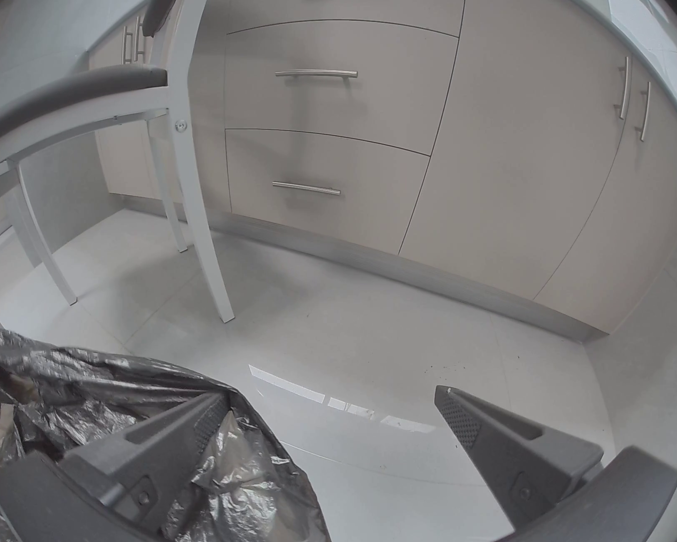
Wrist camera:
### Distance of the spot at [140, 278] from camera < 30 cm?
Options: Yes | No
No

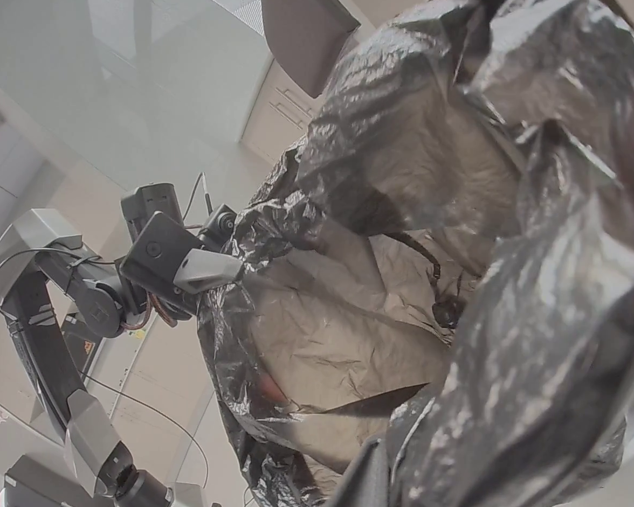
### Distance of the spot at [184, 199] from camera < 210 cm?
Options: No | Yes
Yes

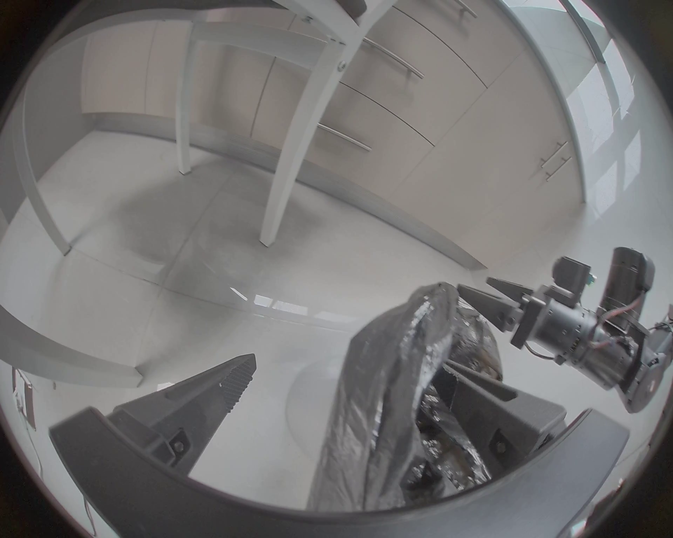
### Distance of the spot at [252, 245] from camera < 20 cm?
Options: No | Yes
No

